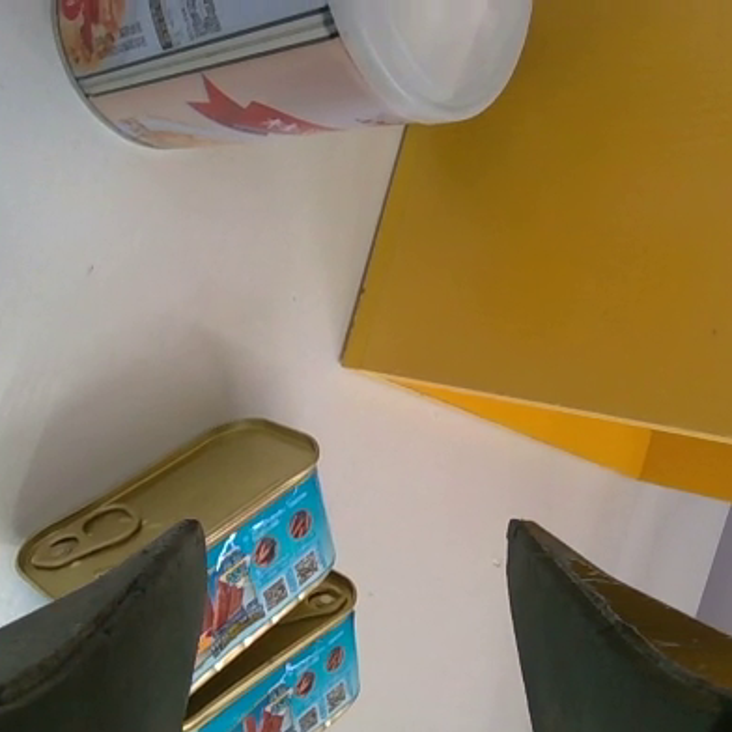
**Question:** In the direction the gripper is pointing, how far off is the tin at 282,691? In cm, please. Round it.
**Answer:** 2

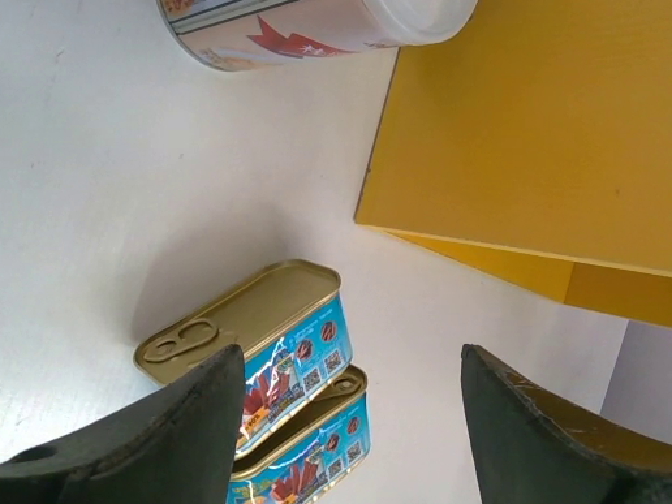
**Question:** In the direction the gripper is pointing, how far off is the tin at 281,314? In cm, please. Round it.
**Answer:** 6

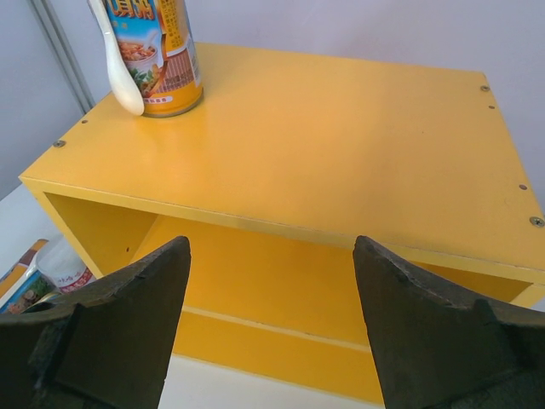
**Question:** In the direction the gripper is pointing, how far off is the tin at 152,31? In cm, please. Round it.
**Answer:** 15

